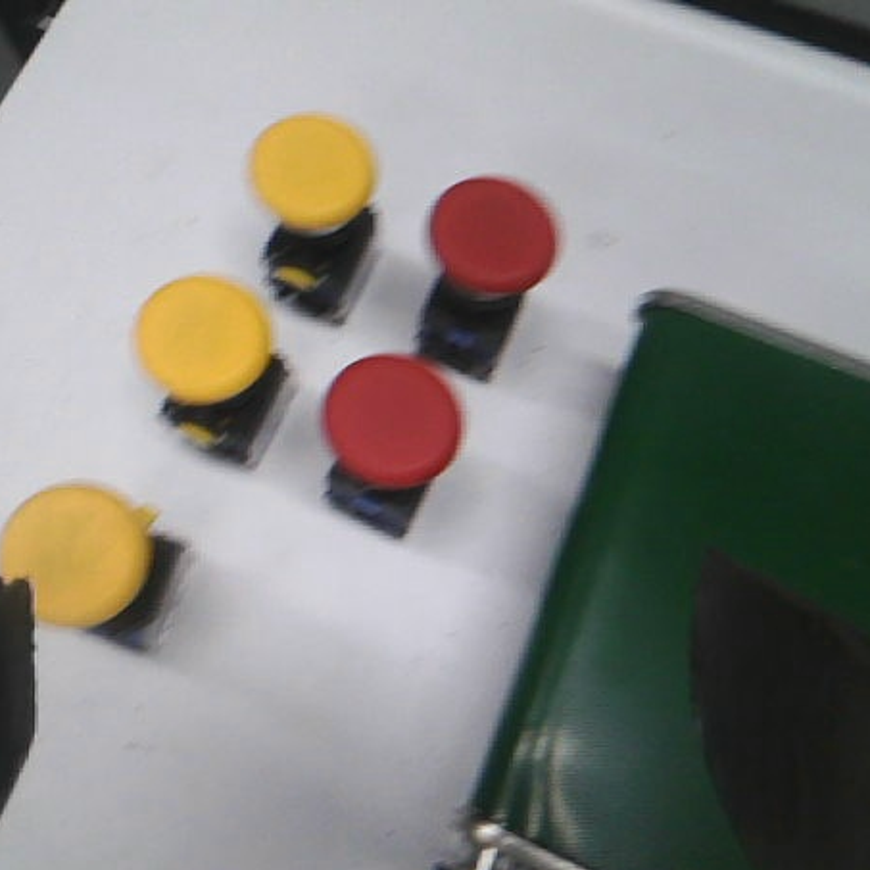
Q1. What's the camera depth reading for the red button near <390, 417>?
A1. 24.8 centimetres.

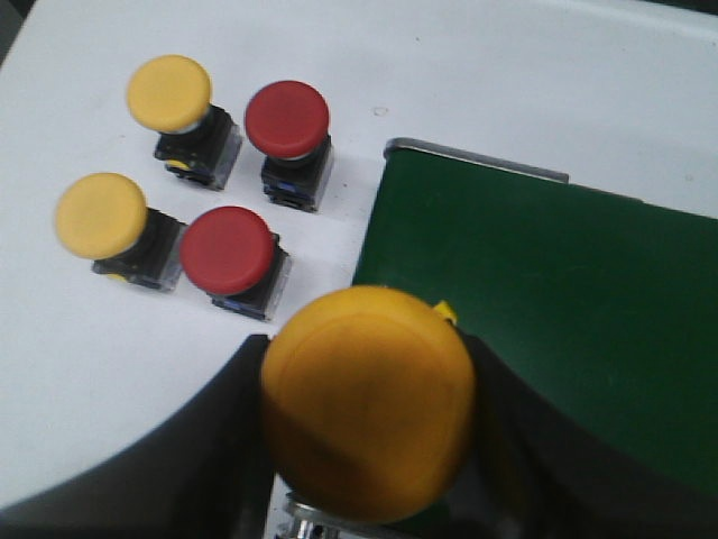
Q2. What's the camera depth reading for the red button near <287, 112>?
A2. 24.6 centimetres.

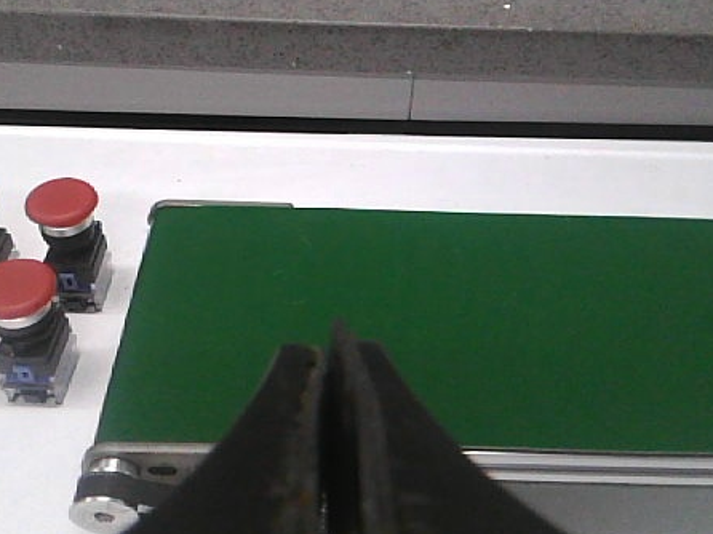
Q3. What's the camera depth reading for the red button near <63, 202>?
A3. 43.2 centimetres.

